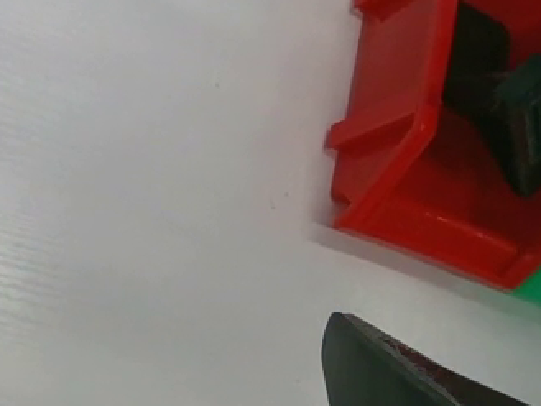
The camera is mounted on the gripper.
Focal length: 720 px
The range from the camera to the point at [319, 400] is 37.6 cm.
Relative to the camera, the point at [17, 272] sits at a depth of 30.3 cm.
When the point at [318, 117] and the point at [536, 142] are compared by camera distance, the farther is the point at [318, 117].
The point at [55, 56] appears at a camera distance of 33.0 cm.
The point at [318, 117] and the point at [536, 142] sit about 11.4 cm from each other.
